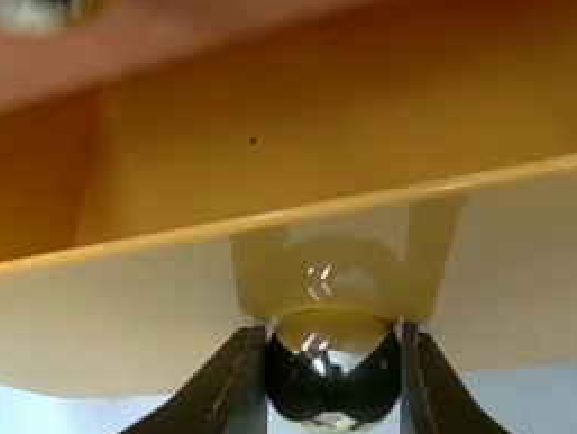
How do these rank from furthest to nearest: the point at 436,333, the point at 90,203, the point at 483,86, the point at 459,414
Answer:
the point at 90,203
the point at 483,86
the point at 436,333
the point at 459,414

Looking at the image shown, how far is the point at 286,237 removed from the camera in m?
0.127

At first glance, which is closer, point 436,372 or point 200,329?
point 436,372

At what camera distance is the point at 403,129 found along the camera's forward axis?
0.203m

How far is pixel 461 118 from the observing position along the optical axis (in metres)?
0.196

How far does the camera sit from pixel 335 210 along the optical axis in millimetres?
119

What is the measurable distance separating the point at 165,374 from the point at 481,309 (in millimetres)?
85

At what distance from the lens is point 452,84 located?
0.655 ft

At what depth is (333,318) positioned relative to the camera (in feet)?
0.475

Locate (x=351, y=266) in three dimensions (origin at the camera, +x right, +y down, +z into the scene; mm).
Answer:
(10, 8, 134)

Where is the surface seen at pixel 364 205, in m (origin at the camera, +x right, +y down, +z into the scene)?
(0.010, -0.001, 0.117)

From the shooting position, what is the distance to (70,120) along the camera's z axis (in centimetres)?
24.8

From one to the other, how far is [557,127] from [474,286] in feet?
0.199

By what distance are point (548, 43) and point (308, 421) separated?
0.103 meters

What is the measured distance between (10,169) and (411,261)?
0.131 meters

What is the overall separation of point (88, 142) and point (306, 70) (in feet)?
0.225

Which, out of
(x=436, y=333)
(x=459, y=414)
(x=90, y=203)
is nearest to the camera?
(x=459, y=414)

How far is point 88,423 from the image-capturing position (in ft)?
1.152

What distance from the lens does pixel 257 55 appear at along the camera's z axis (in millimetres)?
233

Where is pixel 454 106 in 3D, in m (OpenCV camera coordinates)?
(0.038, -0.025, 0.198)

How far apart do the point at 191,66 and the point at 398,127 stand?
68 millimetres

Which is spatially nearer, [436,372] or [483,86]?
[436,372]
